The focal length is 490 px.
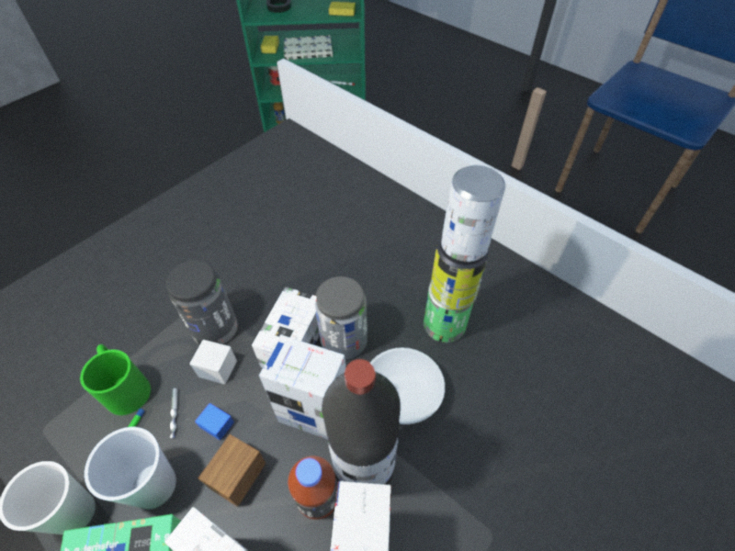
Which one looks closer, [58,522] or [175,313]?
[58,522]

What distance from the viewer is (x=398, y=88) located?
2.753 metres

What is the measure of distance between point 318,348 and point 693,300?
23.23 inches

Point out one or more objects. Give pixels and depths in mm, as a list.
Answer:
- block (213, 362): 778 mm
- can (472, 212): 599 mm
- jar (342, 316): 724 mm
- bottle (313, 487): 604 mm

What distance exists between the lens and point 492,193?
1.921 feet

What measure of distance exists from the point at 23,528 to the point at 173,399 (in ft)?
0.802

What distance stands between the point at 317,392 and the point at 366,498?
0.142m

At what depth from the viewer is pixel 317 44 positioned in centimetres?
226.1

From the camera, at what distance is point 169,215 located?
104.6 centimetres

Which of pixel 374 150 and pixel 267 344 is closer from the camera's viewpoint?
pixel 267 344

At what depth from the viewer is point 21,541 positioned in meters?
1.380

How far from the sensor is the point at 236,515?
0.685 meters

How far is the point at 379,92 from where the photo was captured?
2.732 meters

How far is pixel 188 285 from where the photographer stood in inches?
29.21

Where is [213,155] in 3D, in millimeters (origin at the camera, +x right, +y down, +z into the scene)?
(-760, -592, 2408)

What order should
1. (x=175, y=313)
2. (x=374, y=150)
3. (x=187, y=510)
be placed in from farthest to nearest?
1. (x=374, y=150)
2. (x=175, y=313)
3. (x=187, y=510)

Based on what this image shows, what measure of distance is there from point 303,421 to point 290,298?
0.204m

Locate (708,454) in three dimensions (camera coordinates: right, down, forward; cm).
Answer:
(51.2, 26.8, 73.1)
